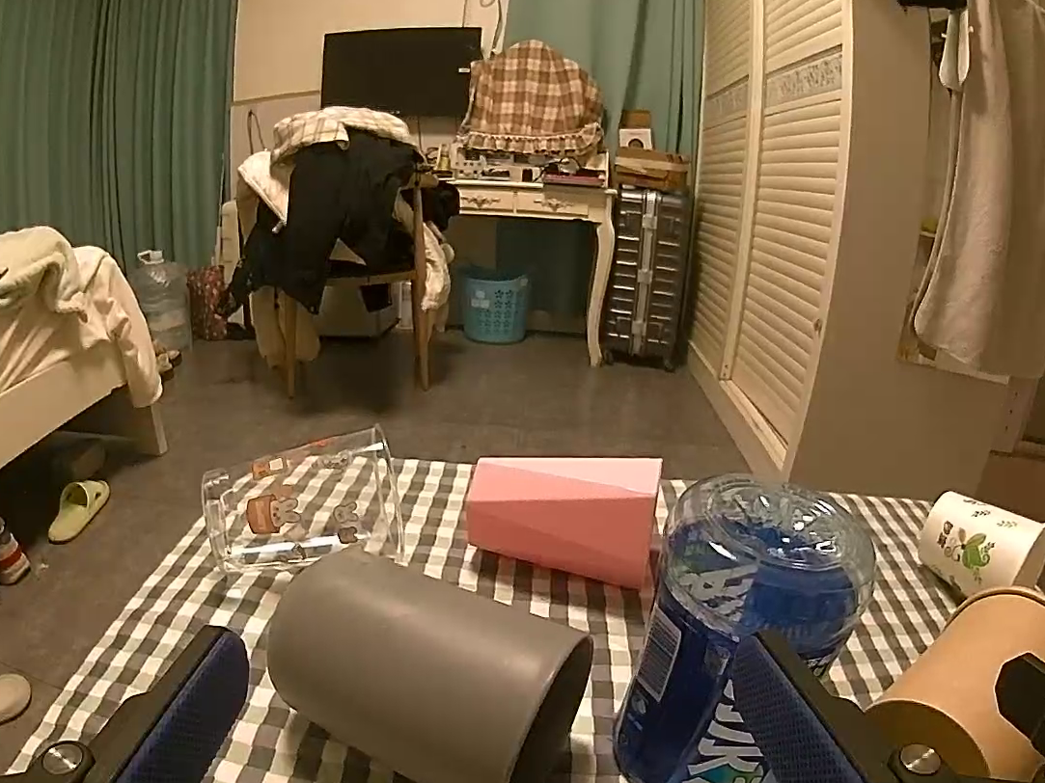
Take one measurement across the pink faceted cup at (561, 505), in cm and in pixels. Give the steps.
Real size ≈ 5.8 cm
Opposite edges: (553, 570), (568, 457)
Size in the image = √((568 − 553)² + (570 − 457)²) = 114 px
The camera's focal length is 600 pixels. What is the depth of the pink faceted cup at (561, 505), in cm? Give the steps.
Distance = focal length × real size / size in the image = 600 × 5.8 / 114 = 30.5 cm
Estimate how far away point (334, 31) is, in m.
2.208
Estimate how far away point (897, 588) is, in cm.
30.1
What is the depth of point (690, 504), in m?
0.169
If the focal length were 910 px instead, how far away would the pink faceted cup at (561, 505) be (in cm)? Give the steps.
Distance = focal length × real size / size in the image = 910 × 5.8 / 114 = 46.3 cm
